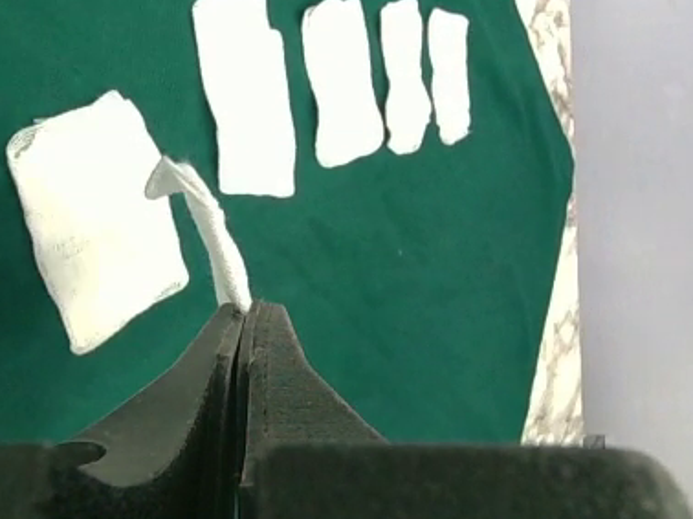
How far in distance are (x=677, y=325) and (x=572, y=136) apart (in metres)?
0.219

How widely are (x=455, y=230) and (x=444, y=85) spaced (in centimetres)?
8.9

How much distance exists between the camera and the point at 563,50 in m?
0.653

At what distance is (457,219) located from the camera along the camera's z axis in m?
0.446

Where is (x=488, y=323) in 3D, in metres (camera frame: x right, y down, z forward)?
(0.096, 0.044, 0.506)

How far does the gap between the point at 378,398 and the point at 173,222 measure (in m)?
0.178

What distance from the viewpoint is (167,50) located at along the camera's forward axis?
22.6 centimetres

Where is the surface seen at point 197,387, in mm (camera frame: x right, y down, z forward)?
(-20, 17, 96)

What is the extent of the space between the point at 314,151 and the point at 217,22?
0.076 metres

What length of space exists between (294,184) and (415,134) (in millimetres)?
112

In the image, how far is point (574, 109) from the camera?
71.5cm

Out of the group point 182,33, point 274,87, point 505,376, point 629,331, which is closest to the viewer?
point 182,33

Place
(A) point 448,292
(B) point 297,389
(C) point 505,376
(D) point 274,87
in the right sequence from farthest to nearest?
(C) point 505,376 → (A) point 448,292 → (D) point 274,87 → (B) point 297,389

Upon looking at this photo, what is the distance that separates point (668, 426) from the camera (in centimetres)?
78.6

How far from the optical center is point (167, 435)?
79mm

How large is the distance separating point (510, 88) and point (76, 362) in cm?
39.6

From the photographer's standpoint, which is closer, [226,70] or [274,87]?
[226,70]

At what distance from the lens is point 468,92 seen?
45.0 centimetres

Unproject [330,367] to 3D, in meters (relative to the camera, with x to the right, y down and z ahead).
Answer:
(-0.008, 0.049, 0.328)

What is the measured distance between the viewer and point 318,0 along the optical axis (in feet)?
0.980

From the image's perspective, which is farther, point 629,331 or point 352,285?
point 629,331

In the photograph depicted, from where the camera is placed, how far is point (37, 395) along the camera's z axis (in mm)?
192

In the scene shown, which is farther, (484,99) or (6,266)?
(484,99)
